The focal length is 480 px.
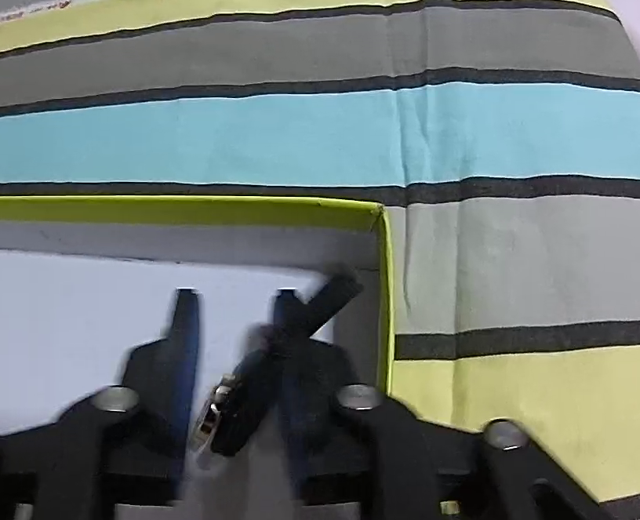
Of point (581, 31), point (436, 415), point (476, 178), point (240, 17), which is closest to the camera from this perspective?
point (436, 415)

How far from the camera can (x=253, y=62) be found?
19.9 cm

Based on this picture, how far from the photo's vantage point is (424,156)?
16.5cm

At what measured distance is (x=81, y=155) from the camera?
0.619ft

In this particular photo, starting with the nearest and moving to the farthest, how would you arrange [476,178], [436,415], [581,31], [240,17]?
[436,415] < [476,178] < [581,31] < [240,17]

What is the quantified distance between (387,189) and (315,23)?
0.098 meters

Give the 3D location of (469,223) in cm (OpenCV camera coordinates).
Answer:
(4.8, -1.0, 15.0)

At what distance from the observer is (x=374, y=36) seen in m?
0.196

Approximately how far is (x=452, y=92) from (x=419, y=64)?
2.1 centimetres

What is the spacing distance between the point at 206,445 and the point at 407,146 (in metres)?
0.119

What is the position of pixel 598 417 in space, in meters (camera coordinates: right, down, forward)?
(0.081, 0.047, 0.117)

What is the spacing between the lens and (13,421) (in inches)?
5.37

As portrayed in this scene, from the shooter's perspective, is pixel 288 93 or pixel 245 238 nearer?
pixel 245 238

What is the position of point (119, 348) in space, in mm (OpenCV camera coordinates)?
(-64, 30, 146)

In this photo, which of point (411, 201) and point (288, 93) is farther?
point (288, 93)

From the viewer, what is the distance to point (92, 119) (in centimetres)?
19.8

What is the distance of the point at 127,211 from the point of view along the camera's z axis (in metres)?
0.138

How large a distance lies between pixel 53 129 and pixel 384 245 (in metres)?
0.173

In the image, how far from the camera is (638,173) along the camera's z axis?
149mm

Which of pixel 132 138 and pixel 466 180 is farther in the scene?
pixel 132 138

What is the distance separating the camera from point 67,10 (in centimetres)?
24.7

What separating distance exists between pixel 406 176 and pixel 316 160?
33 mm

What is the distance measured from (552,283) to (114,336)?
0.457 ft
